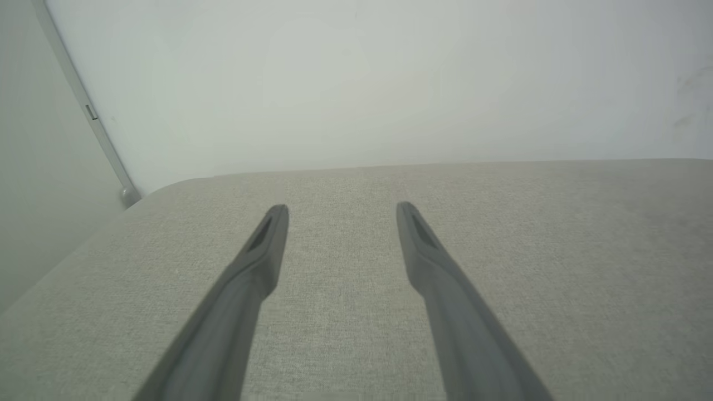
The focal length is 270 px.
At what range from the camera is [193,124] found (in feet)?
2.196

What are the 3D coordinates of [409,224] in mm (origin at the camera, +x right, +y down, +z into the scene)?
(18, 11, 91)

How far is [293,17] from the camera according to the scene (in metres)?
0.538

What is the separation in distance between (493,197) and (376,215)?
16.0 cm

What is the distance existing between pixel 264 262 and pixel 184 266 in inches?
10.59

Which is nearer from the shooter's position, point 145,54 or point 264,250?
point 264,250

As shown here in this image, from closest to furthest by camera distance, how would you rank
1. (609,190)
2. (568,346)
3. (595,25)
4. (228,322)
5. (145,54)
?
(228,322)
(568,346)
(609,190)
(595,25)
(145,54)

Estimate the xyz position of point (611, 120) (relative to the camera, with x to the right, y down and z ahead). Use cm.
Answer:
(58.9, -16.2, 60.8)

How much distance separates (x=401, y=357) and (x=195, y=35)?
0.688m

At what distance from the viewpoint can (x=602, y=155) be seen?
0.648 metres

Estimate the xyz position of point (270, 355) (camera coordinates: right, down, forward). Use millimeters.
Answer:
(-64, 125, 203)

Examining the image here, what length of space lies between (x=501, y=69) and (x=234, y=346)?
2.204 ft

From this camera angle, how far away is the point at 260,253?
8.1 cm

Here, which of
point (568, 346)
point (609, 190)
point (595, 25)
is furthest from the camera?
point (595, 25)

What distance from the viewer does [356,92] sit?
60.6 cm

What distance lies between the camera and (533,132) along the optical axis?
2.075ft

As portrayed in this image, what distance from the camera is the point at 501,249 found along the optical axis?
27.6 cm

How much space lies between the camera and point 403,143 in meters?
0.662

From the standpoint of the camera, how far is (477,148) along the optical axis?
2.159ft

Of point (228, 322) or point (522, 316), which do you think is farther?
point (522, 316)

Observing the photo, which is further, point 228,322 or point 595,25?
point 595,25

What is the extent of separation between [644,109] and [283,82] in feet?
2.691

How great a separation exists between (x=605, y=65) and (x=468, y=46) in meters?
0.298
